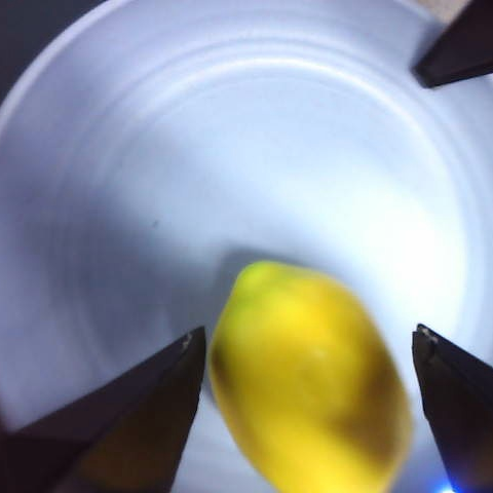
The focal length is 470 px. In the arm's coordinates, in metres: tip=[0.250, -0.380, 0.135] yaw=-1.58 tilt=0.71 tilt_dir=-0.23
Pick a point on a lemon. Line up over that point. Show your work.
Lemon: pixel (308, 394)
Spot straight below the gripper: (308, 343)
Error right in the image ≈ 0.000 m
Error up in the image ≈ -0.014 m
Image right, in the arm's axes = (cos(yaw), sin(yaw)) = (cos(-1.58), sin(-1.58)) = (-0.009, -1.000)
Image up, in the arm's axes = (-sin(yaw), cos(yaw)) = (1.000, -0.009)
Move = error right × image right + error up × image up = 0.000 × (-0.009, -1.000) + (-0.014) × (1.000, -0.009) = (-0.014, 0.000) m
Target = tip + move = (0.250, -0.380) + (-0.014, 0.000) = (0.236, -0.380) m
Length of the move = √((-0.014)² + 0.000²) = 0.014 m
Lined up before the move (within 0.02 m)? 0.014 < 0.02, so yes
